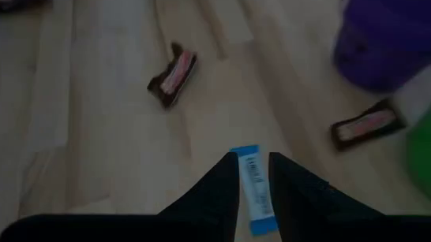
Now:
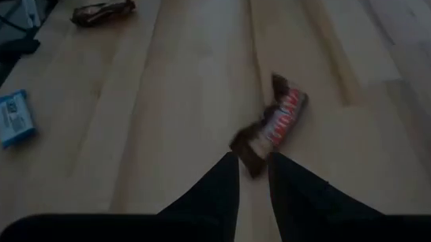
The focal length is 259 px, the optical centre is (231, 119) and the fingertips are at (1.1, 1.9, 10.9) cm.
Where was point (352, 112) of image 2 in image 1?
[225, 62]
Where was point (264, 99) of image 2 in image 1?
[168, 57]
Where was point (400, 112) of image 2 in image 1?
[253, 59]
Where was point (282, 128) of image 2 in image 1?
[180, 75]
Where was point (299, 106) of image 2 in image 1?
[190, 61]
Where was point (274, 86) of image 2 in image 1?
[173, 50]
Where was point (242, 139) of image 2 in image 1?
[156, 84]
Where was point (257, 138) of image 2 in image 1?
[165, 82]
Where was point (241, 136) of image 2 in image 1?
[154, 82]
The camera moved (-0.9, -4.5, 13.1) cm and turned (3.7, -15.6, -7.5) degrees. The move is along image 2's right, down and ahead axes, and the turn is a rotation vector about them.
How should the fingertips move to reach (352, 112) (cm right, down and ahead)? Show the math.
In image 1: (225, 62)
Lens distortion: small
Corrected for the turn = (225, 62) rotated by (-3.7, 15.6, 7.5) degrees = (303, 82)
Disparity in x = 303 − 352 = -49 px
Pixels from centre = 303 − 231 = 72 px
Depth = (focal length × move right − pixels from centre × move ahead) / disparity = (259 × (-0.9) − 72 × 13.1) / (-49) = (-233.1 − 943.2) / (-49) = -1176.3 / (-49) = 24.0 cm
Right of the camera = (x − centre x) × depth / focal length = (352 − 231) × 24.0 / 259 = 11.2 cm
Down from the camera = (y − centre y) × depth / focal length = (112 − 119) × 24.0 / 259 = -0.6 cm
Offset = (right, down, depth) − fingertips = (11.2, -0.6, 24.0) − (1.1, 1.9, 10.9) = (10.1, -2.5, 13.1) cm
Would closing now pinch that exact spot? no
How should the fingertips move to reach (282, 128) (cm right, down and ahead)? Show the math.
In image 1: (180, 75)
Lens distortion: small
Corrected for the turn = (180, 75) rotated by (-3.7, 15.6, 7.5) degrees = (256, 91)
Disparity in y = 91 − 128 = -37 px
Pixels from centre = 91 − 119 = -28 px
Depth = (focal length × move down − pixels from centre × move ahead) / disparity = (259 × (-4.5) − (-28) × 13.1) / (-37) = (-1165.5 − (-366.8)) / (-37) = -798.7 / (-37) = 21.6 cm
Right of the camera = (x − centre x) × depth / focal length = (282 − 231) × 21.6 / 259 = 4.3 cm
Down from the camera = (y − centre y) × depth / focal length = (128 − 119) × 21.6 / 259 = 0.8 cm
Offset = (right, down, depth) − fingertips = (4.3, 0.8, 21.6) − (1.1, 1.9, 10.9) = (3.2, -1.1, 10.7) cm
Would closing now pinch that exact spot? no
